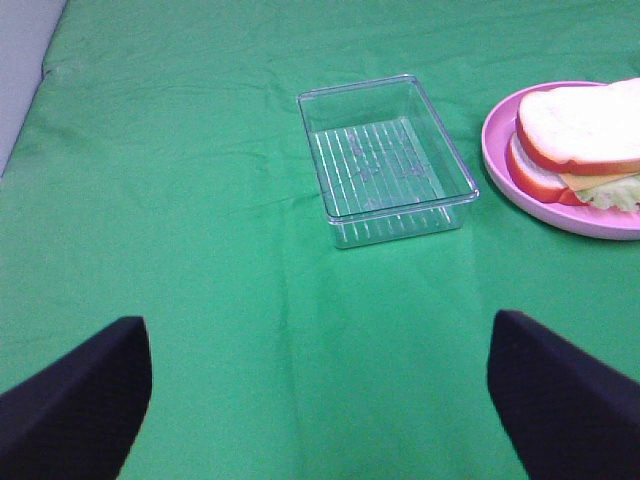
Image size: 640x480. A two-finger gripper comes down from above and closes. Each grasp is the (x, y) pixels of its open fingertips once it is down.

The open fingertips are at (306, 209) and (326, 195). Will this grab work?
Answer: Yes

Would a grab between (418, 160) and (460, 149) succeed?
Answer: Yes

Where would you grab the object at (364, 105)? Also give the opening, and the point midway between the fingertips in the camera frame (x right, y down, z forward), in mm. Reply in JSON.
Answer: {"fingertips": [[399, 133], [468, 151]], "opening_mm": 73, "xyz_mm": [118, -78, 508]}

